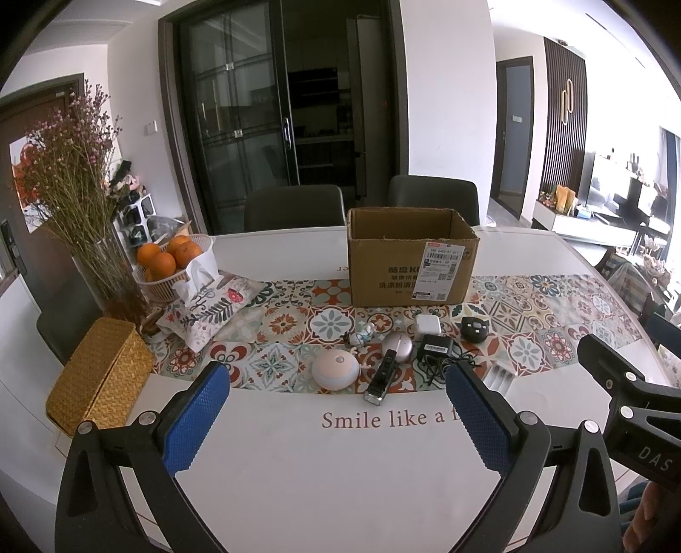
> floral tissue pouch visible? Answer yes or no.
Yes.
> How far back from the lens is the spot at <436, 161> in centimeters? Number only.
141
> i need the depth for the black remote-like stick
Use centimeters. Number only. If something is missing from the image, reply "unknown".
35
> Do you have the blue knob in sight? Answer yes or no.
No.
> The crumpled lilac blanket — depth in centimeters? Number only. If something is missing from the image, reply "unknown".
unknown
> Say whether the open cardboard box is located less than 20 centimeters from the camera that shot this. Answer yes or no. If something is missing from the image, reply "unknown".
No.
